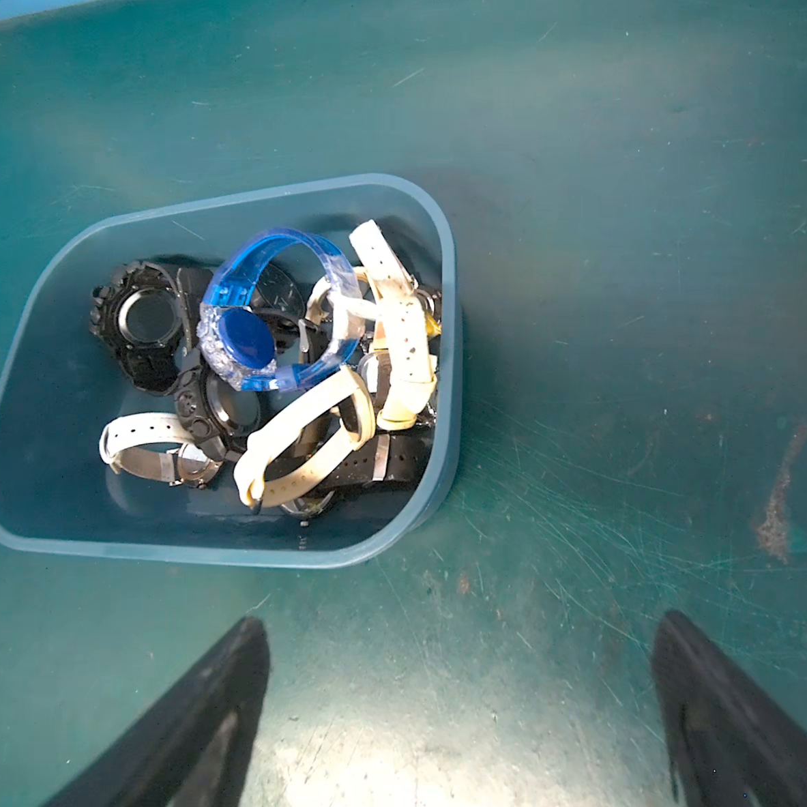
Measured along its longest side, the cream strap at (265, 492) is about 7.4 centimetres.
The real-world width of the cream strap at (265, 492) is close to 3.6 centimetres.
The cream strap at (265, 492) appears at a camera distance of 22.1 centimetres.
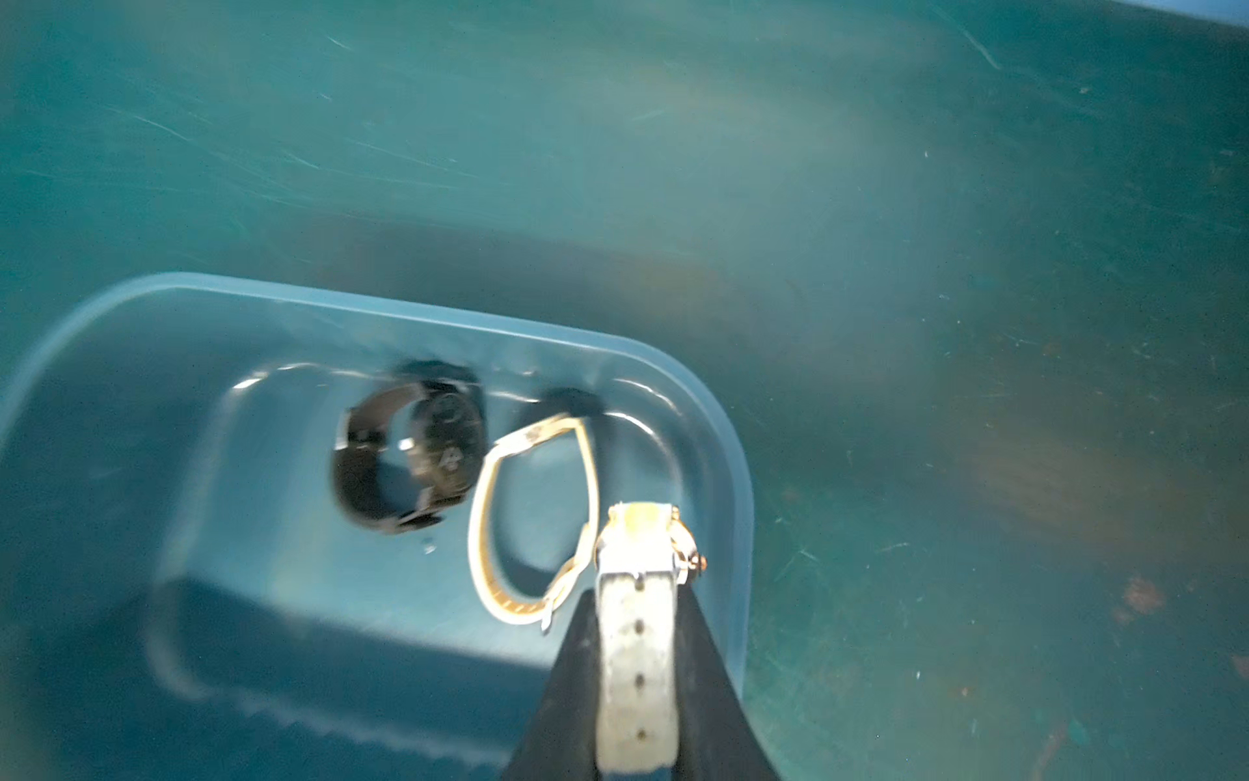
The real-world width of the black-strapped watch is close to 6.1 centimetres.
The black-strapped watch appears at a camera distance of 16.6 centimetres.
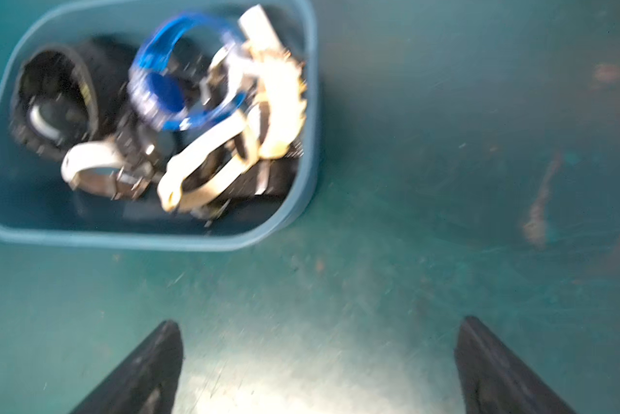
The cream strap at (185, 162) appears at a camera distance of 21.0 centimetres.
